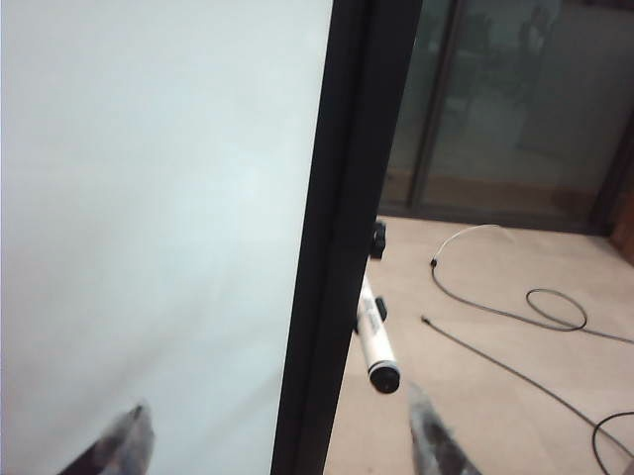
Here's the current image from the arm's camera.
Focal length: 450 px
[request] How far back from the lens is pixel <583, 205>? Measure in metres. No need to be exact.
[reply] 2.63
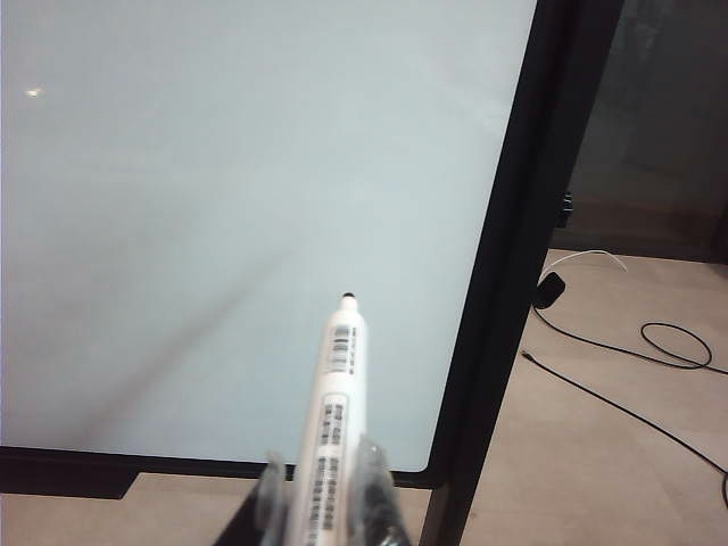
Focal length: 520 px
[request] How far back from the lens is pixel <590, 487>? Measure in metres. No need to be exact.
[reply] 1.27
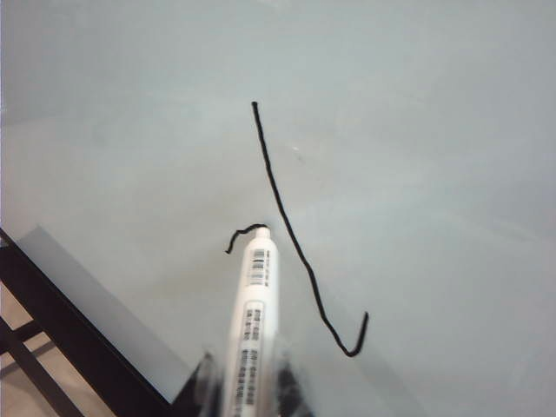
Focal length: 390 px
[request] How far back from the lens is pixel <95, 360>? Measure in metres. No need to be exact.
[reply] 0.39
